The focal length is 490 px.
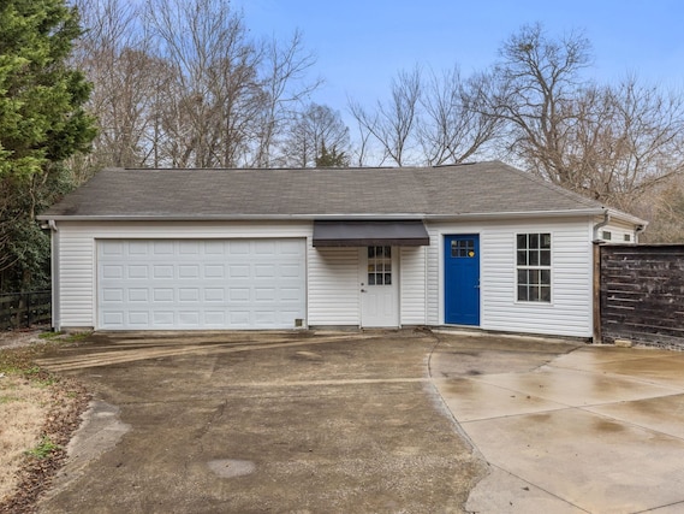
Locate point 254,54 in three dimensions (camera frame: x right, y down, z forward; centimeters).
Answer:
(-423, -974, 2366)

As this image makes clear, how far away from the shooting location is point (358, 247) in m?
10.9

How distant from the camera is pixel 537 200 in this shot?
10182 mm

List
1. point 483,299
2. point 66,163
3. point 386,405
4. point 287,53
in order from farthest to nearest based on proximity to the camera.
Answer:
point 287,53, point 66,163, point 483,299, point 386,405

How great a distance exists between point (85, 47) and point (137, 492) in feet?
61.3

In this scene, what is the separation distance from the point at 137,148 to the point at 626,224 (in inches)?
719

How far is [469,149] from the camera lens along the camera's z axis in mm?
25809

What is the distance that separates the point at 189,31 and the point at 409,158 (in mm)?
12458

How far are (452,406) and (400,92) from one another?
2440 centimetres

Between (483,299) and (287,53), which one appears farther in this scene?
(287,53)

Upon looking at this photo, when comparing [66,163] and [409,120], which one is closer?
[66,163]

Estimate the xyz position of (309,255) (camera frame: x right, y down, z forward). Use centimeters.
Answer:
(-73, -3, 1102)

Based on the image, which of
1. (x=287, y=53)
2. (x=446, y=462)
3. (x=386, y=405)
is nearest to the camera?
(x=446, y=462)

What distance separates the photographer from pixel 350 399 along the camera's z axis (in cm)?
576

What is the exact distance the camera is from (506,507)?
3.17 metres

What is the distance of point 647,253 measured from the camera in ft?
29.0

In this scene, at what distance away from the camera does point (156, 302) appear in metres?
10.9

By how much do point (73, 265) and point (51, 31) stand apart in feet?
18.4

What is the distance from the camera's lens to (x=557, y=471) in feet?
12.2

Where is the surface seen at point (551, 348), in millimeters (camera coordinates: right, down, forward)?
(3769, 1648, 9018)

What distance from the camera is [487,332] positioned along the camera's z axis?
1051 cm

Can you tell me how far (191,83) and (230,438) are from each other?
2096 cm

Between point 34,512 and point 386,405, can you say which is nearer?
point 34,512
